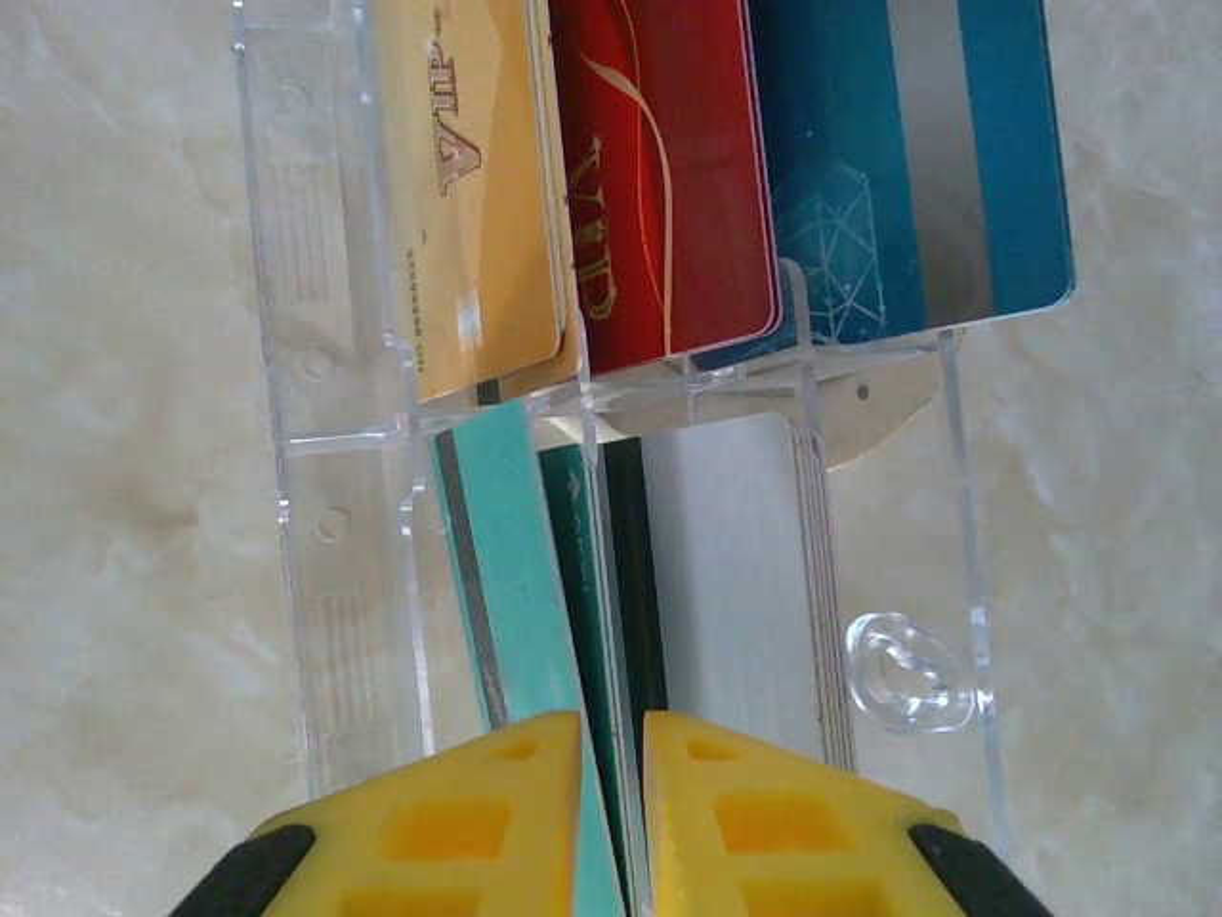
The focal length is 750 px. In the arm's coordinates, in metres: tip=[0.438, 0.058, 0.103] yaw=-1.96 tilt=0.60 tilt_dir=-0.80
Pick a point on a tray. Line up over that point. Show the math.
Tray: at (317, 476)
Where the gripper would land: (587, 722)
Error right in the image ≈ -0.045 m
Error up in the image ≈ 0.040 m
Image right, in the arm's axes = (cos(yaw), sin(yaw)) = (cos(-1.96), sin(-1.96)) = (-0.379, -0.925)
Image up, in the arm's axes = (-sin(yaw), cos(yaw)) = (0.925, -0.379)
Move = error right * image right + error up * image up = -0.045 * (-0.379, -0.925) + 0.040 * (0.925, -0.379) = (0.054, 0.026) m
New position = tip + move = (0.438, 0.058) + (0.054, 0.026) = (0.492, 0.084) m
Distance to move = sqrt(0.054^2 + 0.026^2) = 0.060 m
Lined up already (within 0.02 m)? 0.060 >= 0.02, so no
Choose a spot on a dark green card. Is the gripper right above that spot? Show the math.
Dark green card: at (585, 572)
Where the gripper would land: (587, 722)
Error right in the image ≈ 0.000 m
Error up in the image ≈ 0.021 m
Image right, in the arm's axes = (cos(yaw), sin(yaw)) = (cos(-1.96), sin(-1.96)) = (-0.379, -0.925)
Image up, in the arm's axes = (-sin(yaw), cos(yaw)) = (0.925, -0.379)
Move = error right * image right + error up * image up = 0.000 * (-0.379, -0.925) + 0.021 * (0.925, -0.379) = (0.019, -0.008) m
New position = tip + move = (0.438, 0.058) + (0.019, -0.008) = (0.457, 0.050) m
Distance to move = sqrt(0.019^2 + (-0.008)^2) = 0.021 m
Lined up (within 0.02 m)? 0.021 >= 0.02, so no
